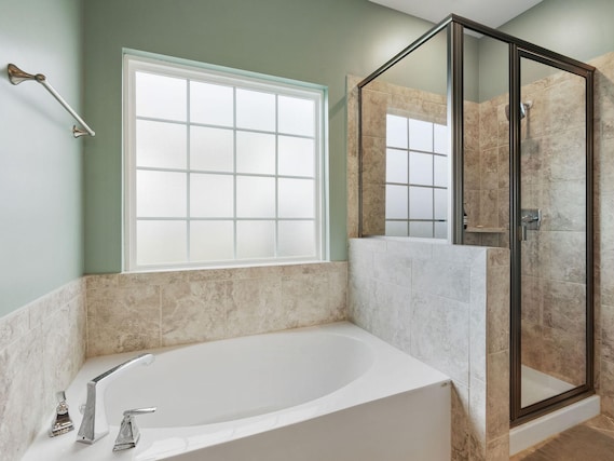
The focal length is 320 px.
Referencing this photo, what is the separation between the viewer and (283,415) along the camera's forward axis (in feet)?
3.74

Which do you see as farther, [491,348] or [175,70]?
[175,70]

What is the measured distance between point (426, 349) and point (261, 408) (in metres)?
0.98

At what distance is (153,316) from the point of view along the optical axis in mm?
1764

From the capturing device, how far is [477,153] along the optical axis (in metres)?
1.71

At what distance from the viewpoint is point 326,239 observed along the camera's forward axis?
7.16 ft

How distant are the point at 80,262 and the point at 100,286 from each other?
16 cm

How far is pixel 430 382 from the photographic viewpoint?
53.6 inches

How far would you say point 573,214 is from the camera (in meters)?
1.89

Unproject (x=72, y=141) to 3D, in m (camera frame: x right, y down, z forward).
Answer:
(-1.07, -0.41, 1.50)

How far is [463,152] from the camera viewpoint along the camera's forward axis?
1475mm

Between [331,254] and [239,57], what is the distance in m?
1.35

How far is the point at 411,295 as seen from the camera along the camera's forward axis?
166cm

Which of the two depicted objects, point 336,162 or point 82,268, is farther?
point 336,162

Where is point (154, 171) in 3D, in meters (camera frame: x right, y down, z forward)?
(-0.87, -0.34, 1.86)

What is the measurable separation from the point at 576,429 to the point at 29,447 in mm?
2518

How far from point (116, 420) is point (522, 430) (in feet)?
6.33

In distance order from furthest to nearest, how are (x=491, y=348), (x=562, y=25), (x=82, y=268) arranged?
(x=562, y=25) → (x=82, y=268) → (x=491, y=348)

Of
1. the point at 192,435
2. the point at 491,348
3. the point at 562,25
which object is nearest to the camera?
the point at 192,435

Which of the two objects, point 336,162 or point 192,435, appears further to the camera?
point 336,162

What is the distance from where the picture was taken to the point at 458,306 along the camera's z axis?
139 cm

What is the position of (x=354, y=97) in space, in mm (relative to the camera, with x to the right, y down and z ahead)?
(334, -923, 2195)

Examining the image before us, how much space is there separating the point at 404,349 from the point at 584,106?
1864 mm
